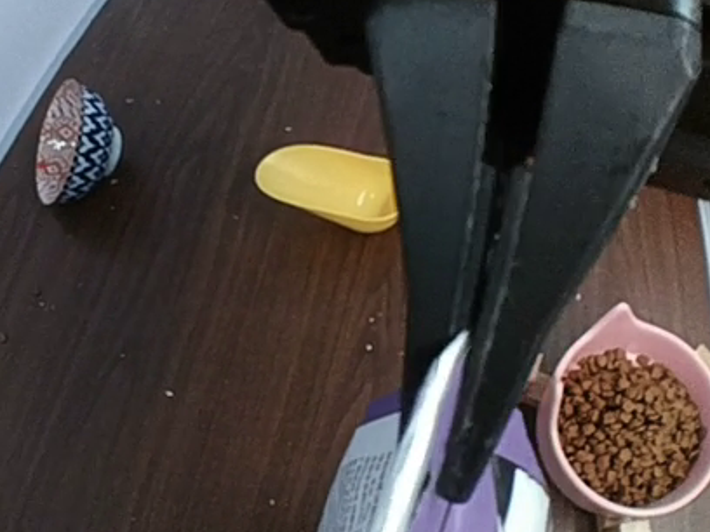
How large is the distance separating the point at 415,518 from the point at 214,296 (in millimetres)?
392

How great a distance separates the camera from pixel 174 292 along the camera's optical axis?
454 millimetres

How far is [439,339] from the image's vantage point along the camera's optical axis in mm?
86

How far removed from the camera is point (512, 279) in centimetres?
8.0

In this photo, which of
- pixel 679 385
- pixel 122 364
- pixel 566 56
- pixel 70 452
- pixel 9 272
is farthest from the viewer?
pixel 9 272

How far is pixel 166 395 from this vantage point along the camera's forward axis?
410mm

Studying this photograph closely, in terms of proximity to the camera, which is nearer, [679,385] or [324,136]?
[679,385]

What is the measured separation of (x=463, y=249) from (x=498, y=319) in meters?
0.011

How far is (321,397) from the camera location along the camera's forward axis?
1.328 feet

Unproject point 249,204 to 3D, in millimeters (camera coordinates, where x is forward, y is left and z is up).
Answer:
(494, 90, 53)

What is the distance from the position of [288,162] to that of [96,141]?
0.170m

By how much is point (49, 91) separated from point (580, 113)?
684mm

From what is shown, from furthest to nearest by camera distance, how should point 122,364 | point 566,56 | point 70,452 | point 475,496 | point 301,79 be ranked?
point 301,79
point 122,364
point 70,452
point 475,496
point 566,56

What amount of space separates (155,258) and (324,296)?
14.9 cm

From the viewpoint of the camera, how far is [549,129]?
7.5cm

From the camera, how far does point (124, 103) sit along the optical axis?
0.576 meters

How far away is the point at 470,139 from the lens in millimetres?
80

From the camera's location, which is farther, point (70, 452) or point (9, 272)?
point (9, 272)

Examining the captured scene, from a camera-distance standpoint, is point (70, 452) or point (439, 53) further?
point (70, 452)

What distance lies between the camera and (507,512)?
13.8 cm

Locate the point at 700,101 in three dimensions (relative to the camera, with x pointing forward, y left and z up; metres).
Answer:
(0.096, -0.066, 0.031)

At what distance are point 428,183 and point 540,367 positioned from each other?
1.167 feet

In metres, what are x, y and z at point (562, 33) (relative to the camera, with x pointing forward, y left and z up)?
(0.073, -0.029, 0.032)
